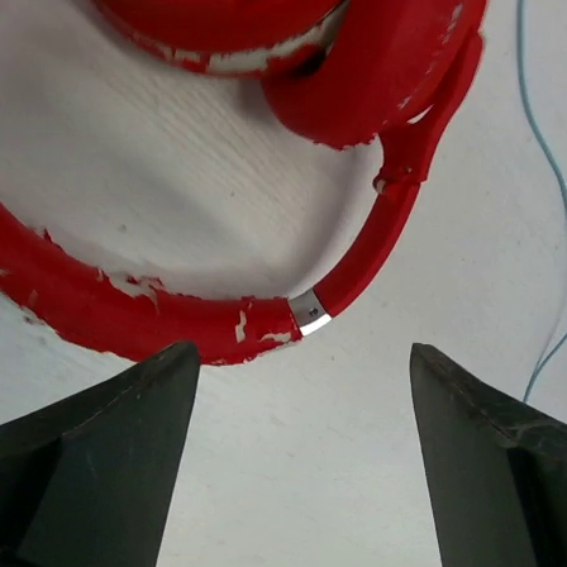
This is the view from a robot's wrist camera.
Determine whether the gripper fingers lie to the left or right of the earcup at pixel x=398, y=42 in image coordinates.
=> left
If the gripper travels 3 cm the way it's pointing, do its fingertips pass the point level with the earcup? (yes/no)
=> no
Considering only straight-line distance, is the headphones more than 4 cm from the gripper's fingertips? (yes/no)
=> yes
